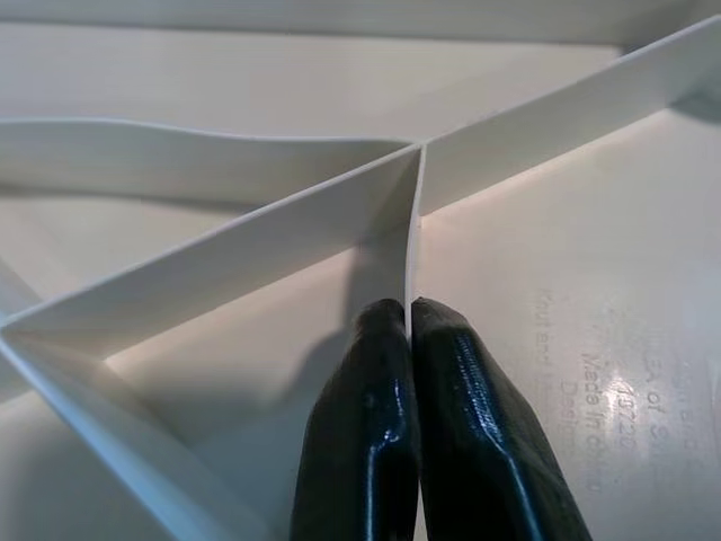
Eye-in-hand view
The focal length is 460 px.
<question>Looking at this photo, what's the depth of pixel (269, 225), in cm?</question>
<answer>Around 10.6cm</answer>
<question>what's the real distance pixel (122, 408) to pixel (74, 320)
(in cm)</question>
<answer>Around 2.3cm</answer>
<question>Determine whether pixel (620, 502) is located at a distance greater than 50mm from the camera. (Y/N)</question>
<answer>Y</answer>
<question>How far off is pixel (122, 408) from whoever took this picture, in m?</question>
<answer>Around 0.107m</answer>
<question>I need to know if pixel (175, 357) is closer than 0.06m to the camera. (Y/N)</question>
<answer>N</answer>
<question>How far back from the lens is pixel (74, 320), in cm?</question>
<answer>Around 10.2cm</answer>
